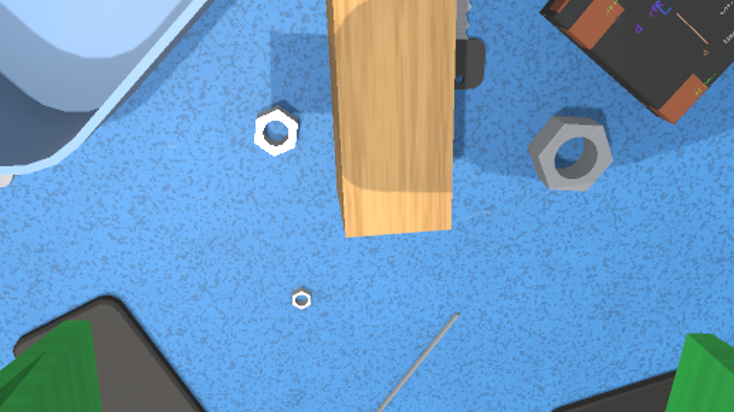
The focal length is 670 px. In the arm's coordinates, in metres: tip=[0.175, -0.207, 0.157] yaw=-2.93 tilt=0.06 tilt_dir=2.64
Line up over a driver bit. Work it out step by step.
Driver bit: pixel (416, 364)
Spot straight below the gripper: (320, 74)
Offset right in the picture ≈ 0.059 m
Offset up in the picture ≈ -0.160 m
Picture right, in the arm's axes = (cos(yaw), sin(yaw)) = (cos(-2.93), sin(-2.93)) = (-0.978, -0.210)
Picture up, in the arm's axes = (-sin(yaw), cos(yaw)) = (0.210, -0.978)
Move = offset right · picture right + offset up · picture up = 0.059 · (-0.978, -0.210) + (-0.160) · (0.210, -0.978) = (-0.091, 0.144) m
New position = tip + move = (0.175, -0.207) + (-0.091, 0.144) = (0.084, -0.063) m
Length of the move = √((-0.091)² + 0.144²) = 0.170 m
Already lined up (within 0.02 m)? 0.170 ≥ 0.02, so no
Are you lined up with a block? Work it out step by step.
Block: pixel (392, 87)
Spot straight below the gripper: (320, 74)
Offset right in the picture ≈ 0.025 m
Offset up in the picture ≈ 0.007 m
Picture right, in the arm's axes = (cos(yaw), sin(yaw)) = (cos(-2.93), sin(-2.93)) = (-0.978, -0.210)
Picture up, in the arm's axes = (-sin(yaw), cos(yaw)) = (0.210, -0.978)
Move = offset right · picture right + offset up · picture up = 0.025 · (-0.978, -0.210) + 0.007 · (0.210, -0.978) = (-0.023, -0.012) m
New position = tip + move = (0.175, -0.207) + (-0.023, -0.012) = (0.152, -0.219) m
Length of the move = √((-0.023)² + (-0.012)²) = 0.026 m
Lined up (within 0.02 m)? 0.026 ≥ 0.02, so no
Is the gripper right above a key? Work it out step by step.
Key: pixel (467, 46)
Spot straight below the gripper: (320, 74)
Offset right in the picture ≈ 0.068 m
Offset up in the picture ≈ 0.015 m
Picture right, in the arm's axes = (cos(yaw), sin(yaw)) = (cos(-2.93), sin(-2.93)) = (-0.978, -0.210)
Picture up, in the arm's axes = (-sin(yaw), cos(yaw)) = (0.210, -0.978)
Move = offset right · picture right + offset up · picture up = 0.068 · (-0.978, -0.210) + 0.015 · (0.210, -0.978) = (-0.063, -0.029) m
New position = tip + move = (0.175, -0.207) + (-0.063, -0.029) = (0.112, -0.236) m
Length of the move = √((-0.063)² + (-0.029)²) = 0.069 m
Lined up (within 0.02 m)? 0.069 ≥ 0.02, so no
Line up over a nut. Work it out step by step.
Nut: pixel (269, 142)
Spot straight below the gripper: (320, 74)
Offset right in the picture ≈ -0.024 m
Offset up in the picture ≈ -0.030 m
Picture right, in the arm's axes = (cos(yaw), sin(yaw)) = (cos(-2.93), sin(-2.93)) = (-0.978, -0.210)
Picture up, in the arm's axes = (-sin(yaw), cos(yaw)) = (0.210, -0.978)
Move = offset right · picture right + offset up · picture up = -0.024 · (-0.978, -0.210) + (-0.030) · (0.210, -0.978) = (0.017, 0.034) m
New position = tip + move = (0.175, -0.207) + (0.017, 0.034) = (0.192, -0.173) m
Length of the move = √(0.017² + 0.034²) = 0.038 m
Already lined up (within 0.02 m)? 0.038 ≥ 0.02, so no
